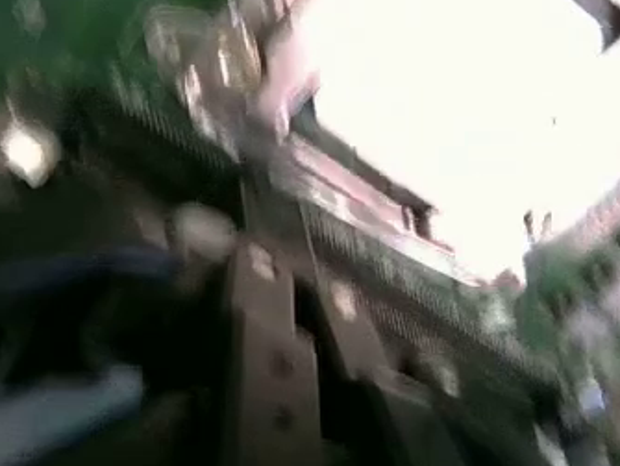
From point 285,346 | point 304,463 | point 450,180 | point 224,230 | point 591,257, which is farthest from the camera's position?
point 591,257

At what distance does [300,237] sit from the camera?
146 millimetres

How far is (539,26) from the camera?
143 millimetres

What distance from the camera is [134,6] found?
0.142 metres

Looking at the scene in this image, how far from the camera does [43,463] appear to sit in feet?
0.234

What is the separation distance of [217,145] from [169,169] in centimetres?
1.2

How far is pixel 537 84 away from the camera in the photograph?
0.491ft

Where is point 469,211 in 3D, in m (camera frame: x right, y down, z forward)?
(0.034, -0.004, 0.165)

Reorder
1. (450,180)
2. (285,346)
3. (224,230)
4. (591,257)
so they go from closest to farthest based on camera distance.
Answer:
(285,346)
(224,230)
(450,180)
(591,257)

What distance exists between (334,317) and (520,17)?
0.067m

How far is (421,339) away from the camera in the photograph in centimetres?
19.0

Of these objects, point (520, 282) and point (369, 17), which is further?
point (520, 282)

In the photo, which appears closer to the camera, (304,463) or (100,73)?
(304,463)

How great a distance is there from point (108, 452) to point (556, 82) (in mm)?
114

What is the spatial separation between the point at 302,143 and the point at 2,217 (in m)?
0.071

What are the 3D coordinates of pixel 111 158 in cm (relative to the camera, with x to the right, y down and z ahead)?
(-4.3, -1.6, 15.6)

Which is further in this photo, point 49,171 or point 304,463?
point 49,171

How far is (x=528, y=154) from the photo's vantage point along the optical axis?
159 mm

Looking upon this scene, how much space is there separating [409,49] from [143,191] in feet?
0.207

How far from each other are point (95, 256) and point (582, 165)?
107mm

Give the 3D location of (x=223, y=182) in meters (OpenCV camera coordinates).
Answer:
(-0.019, -0.011, 0.162)

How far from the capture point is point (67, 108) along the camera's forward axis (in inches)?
5.45

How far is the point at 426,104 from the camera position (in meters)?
0.149
